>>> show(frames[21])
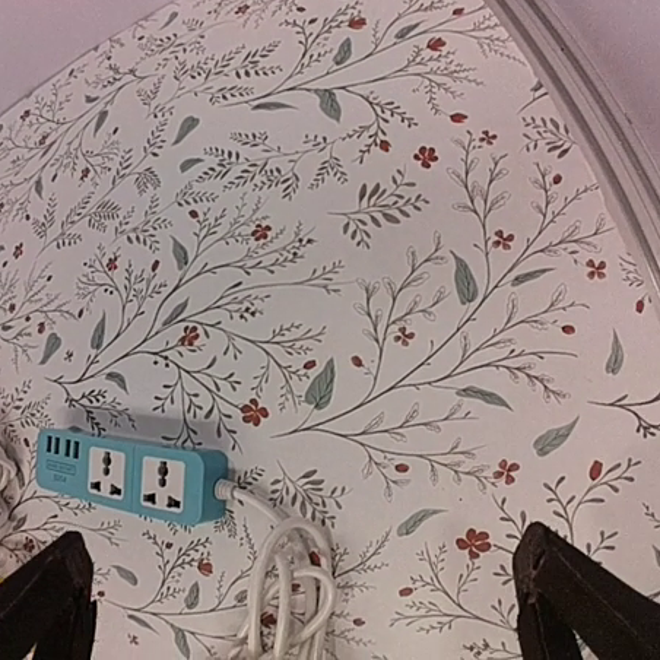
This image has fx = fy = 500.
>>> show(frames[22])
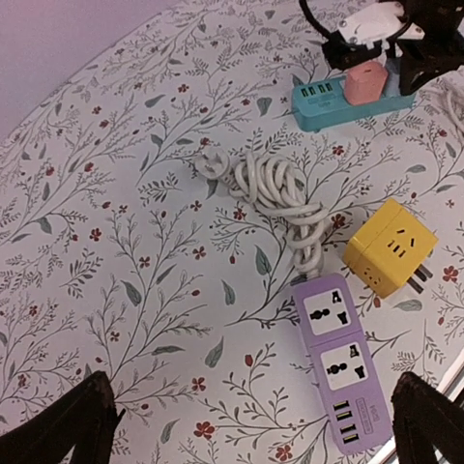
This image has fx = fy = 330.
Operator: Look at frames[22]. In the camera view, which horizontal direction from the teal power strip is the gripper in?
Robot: left
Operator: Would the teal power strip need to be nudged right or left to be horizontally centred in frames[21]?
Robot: right
